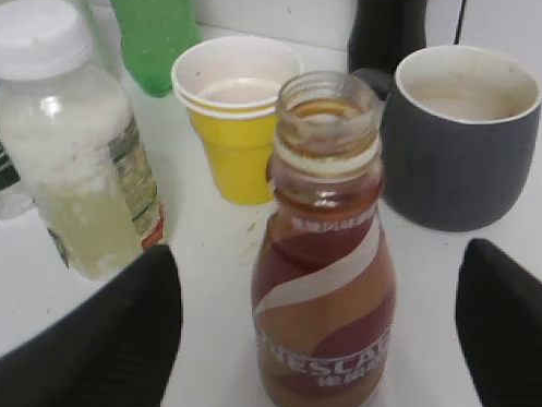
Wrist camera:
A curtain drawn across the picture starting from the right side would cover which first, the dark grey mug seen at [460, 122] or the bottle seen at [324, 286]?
the dark grey mug
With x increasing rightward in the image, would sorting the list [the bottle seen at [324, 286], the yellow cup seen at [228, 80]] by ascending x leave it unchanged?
no
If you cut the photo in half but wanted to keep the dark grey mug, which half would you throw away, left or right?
left
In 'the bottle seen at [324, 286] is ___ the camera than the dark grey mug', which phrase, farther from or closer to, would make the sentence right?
closer to
